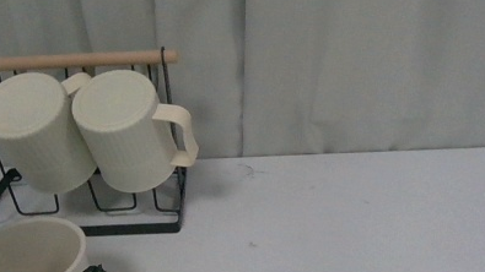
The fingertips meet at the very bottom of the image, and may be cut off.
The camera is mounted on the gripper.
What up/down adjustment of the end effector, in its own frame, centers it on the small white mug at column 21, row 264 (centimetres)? 21.1 cm down
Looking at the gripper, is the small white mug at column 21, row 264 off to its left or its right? left
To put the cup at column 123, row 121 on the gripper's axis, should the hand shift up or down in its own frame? down
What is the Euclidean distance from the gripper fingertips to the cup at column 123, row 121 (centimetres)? about 33.6 cm
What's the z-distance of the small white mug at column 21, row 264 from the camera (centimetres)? about 40.7 cm
